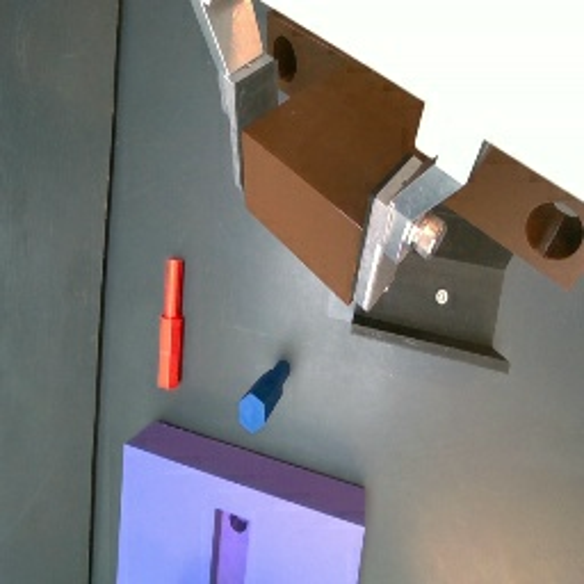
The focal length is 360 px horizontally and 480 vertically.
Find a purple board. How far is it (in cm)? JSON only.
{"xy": [199, 509], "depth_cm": 33.1}
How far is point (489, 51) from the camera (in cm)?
6.1
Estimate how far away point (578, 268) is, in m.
0.146
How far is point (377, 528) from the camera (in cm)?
34.9
